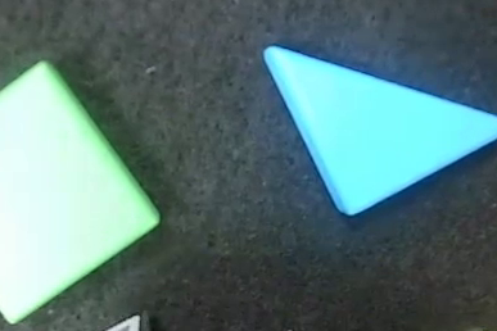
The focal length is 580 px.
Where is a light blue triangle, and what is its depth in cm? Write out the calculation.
Location: (376, 126)
Edge pixels: (349, 214), (392, 82)
Apparent size = sqrt((392 - 349)**2 + (214 - 82)**2) = 139 px
Actual size ~ 2.4 cm
Depth = focal length * actual size / apparent size = 580 * 2.4 / 139 = 10.0 cm
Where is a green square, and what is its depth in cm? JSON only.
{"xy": [22, 189], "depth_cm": 10.6}
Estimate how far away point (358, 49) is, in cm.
11.1
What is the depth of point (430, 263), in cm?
12.1
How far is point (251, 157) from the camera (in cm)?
11.5
